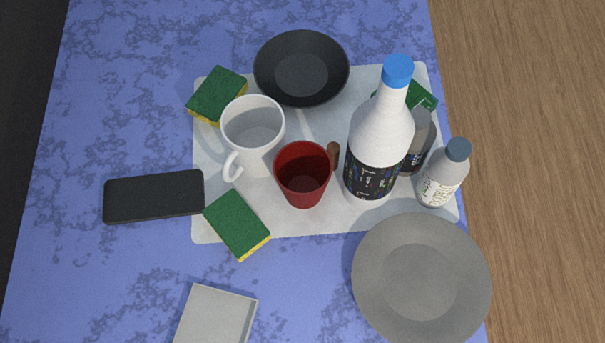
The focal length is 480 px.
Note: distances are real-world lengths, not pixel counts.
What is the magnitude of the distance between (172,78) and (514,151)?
3.584 ft

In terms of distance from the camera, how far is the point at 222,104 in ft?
2.536

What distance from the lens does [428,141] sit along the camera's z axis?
66.4cm

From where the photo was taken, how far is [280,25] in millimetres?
874

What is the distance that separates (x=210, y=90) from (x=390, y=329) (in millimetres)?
454

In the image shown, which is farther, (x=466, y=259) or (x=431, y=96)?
(x=431, y=96)

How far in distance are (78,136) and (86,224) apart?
0.155m

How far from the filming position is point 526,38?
1.658 meters

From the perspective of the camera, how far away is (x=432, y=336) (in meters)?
0.638

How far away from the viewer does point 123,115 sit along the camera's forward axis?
0.800 meters

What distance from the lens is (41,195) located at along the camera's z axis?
2.439 feet

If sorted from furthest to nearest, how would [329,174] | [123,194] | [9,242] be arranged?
[9,242]
[123,194]
[329,174]

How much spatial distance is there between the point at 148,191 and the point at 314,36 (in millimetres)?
378

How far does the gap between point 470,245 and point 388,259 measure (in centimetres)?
11.6

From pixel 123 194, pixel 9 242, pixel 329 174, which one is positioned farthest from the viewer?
pixel 9 242

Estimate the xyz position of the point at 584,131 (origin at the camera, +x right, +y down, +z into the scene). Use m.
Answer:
(0.877, -0.123, 1.506)

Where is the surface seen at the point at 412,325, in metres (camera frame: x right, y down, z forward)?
(0.148, 0.206, 0.649)

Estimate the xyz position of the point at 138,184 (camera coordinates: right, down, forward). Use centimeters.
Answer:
(-25.0, 1.9, 73.9)

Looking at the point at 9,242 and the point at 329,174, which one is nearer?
the point at 329,174

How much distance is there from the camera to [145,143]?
77.8 centimetres

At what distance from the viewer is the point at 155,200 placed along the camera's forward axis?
0.727m

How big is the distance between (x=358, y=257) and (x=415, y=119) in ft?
0.670

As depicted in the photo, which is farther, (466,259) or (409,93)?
(409,93)
